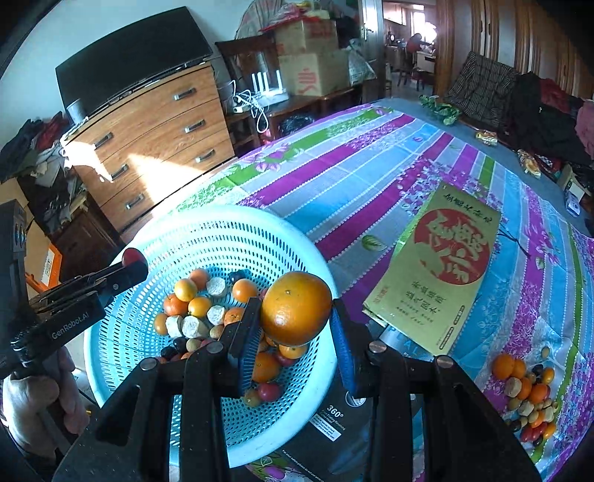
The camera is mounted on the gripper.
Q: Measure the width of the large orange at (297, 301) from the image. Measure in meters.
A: 0.031 meters.
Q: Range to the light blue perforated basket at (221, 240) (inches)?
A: 13.8 inches.
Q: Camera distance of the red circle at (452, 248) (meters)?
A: 0.246 meters.
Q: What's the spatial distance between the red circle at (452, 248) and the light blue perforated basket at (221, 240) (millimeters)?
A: 339 millimeters.
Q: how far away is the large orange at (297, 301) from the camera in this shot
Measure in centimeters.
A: 10.1 centimeters.
